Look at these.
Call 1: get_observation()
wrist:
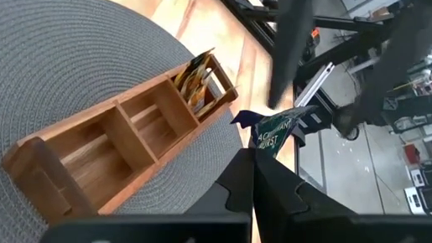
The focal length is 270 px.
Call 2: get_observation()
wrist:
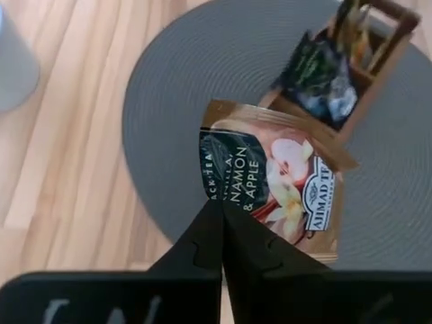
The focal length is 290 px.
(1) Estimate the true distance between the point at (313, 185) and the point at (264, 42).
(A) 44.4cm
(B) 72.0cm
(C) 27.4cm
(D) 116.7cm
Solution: (C)
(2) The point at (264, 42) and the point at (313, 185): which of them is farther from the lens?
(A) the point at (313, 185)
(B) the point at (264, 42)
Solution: (B)
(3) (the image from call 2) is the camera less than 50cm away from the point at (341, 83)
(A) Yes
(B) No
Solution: (A)
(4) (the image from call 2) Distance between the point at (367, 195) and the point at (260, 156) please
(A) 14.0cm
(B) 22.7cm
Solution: (B)
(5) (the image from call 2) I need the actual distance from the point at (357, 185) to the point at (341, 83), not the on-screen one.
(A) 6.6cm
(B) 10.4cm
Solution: (B)
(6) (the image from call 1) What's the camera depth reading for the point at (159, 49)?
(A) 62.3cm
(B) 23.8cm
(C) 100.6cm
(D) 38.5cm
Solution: (D)
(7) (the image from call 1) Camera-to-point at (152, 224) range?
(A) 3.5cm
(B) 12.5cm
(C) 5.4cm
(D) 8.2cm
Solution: (A)
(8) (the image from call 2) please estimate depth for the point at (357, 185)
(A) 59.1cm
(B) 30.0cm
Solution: (B)
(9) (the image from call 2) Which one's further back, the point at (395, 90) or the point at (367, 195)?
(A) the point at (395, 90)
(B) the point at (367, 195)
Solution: (A)
